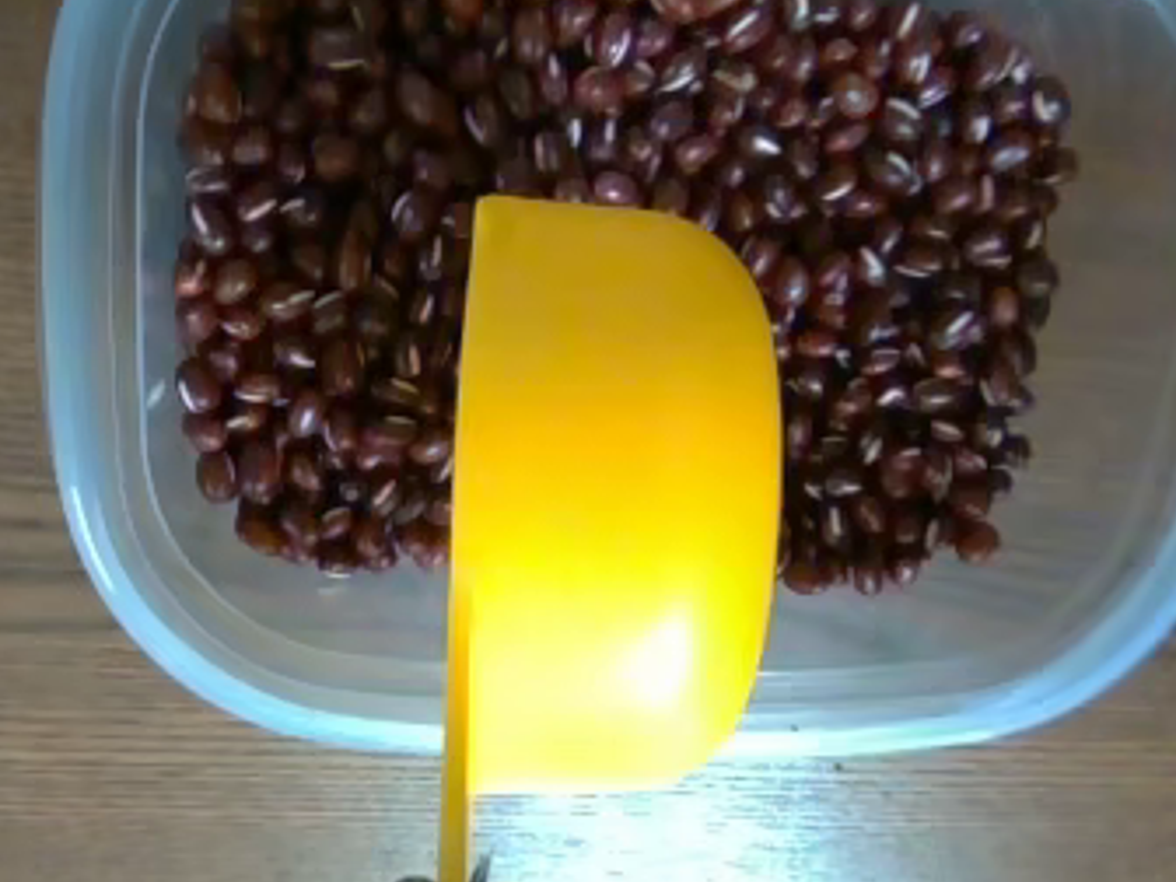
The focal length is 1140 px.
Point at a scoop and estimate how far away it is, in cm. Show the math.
Pixel: (617, 369)
Endpoints: (604, 788), (627, 211)
Size in pixels = sqrt((627 - 604)^2 + (788 - 211)^2) = 577 px
Real size: about 5.8 cm
Distance from the camera = focal length * real size / size in pixels = 1140 * 5.8 / 577 = 11.5 cm
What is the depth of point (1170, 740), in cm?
26.4
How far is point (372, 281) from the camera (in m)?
0.163
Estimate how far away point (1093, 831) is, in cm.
26.9
